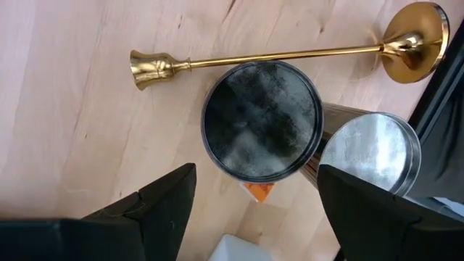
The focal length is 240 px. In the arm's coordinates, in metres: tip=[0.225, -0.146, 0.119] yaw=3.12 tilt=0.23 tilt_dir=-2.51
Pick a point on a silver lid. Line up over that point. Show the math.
Silver lid: pixel (368, 154)
Going straight down, the gripper lands at: (238, 149)
Error right in the image ≈ 0.096 m
Error up in the image ≈ -0.009 m
Image right, in the arm's axes = (cos(yaw), sin(yaw)) = (cos(3.12), sin(3.12)) = (-1.000, 0.022)
Image up, in the arm's axes = (-sin(yaw), cos(yaw)) = (-0.022, -1.000)
Move = error right × image right + error up × image up = 0.096 × (-1.000, 0.022) + (-0.009) × (-0.022, -1.000) = (-0.096, 0.011) m
Goal = tip + move = (0.225, -0.146) + (-0.096, 0.011) = (0.129, -0.135) m
Length of the move = √((-0.096)² + 0.011²) = 0.097 m
Lined up to begin with (within 0.02 m)? 0.097 ≥ 0.02, so no
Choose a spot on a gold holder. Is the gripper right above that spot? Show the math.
Gold holder: pixel (282, 54)
Going straight down, the gripper lands at: (238, 149)
Error right in the image ≈ 0.051 m
Error up in the image ≈ 0.066 m
Image right, in the arm's axes = (cos(yaw), sin(yaw)) = (cos(3.12), sin(3.12)) = (-1.000, 0.022)
Image up, in the arm's axes = (-sin(yaw), cos(yaw)) = (-0.022, -1.000)
Move = error right × image right + error up × image up = 0.051 × (-1.000, 0.022) + 0.066 × (-0.022, -1.000) = (-0.052, -0.065) m
Goal = tip + move = (0.225, -0.146) + (-0.052, -0.065) = (0.173, -0.211) m
Length of the move = √((-0.052)² + (-0.065)²) = 0.083 m
Lined up (within 0.02 m)? 0.083 ≥ 0.02, so no
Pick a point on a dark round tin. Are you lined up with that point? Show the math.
Dark round tin: pixel (262, 120)
Going straight down, the gripper lands at: (238, 149)
Error right in the image ≈ 0.015 m
Error up in the image ≈ 0.018 m
Image right, in the arm's axes = (cos(yaw), sin(yaw)) = (cos(3.12), sin(3.12)) = (-1.000, 0.022)
Image up, in the arm's axes = (-sin(yaw), cos(yaw)) = (-0.022, -1.000)
Move = error right × image right + error up × image up = 0.015 × (-1.000, 0.022) + 0.018 × (-0.022, -1.000) = (-0.015, -0.018) m
Goal = tip + move = (0.225, -0.146) + (-0.015, -0.018) = (0.210, -0.164) m
Length of the move = √((-0.015)² + (-0.018)²) = 0.023 m
Lined up (within 0.02 m)? 0.023 ≥ 0.02, so no
